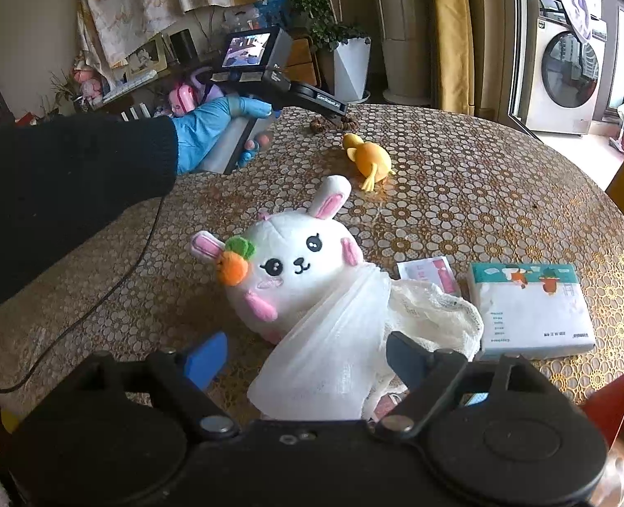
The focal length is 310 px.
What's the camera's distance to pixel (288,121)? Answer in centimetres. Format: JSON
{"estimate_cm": 53.0}
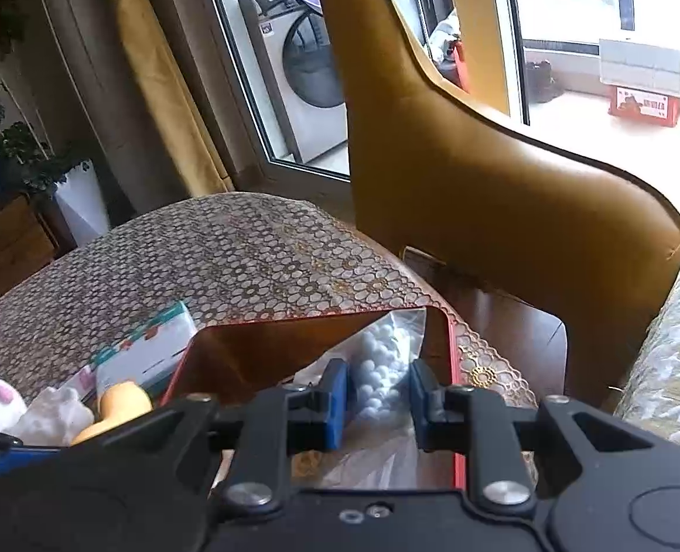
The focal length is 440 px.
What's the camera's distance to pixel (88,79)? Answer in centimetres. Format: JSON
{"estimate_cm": 142.9}
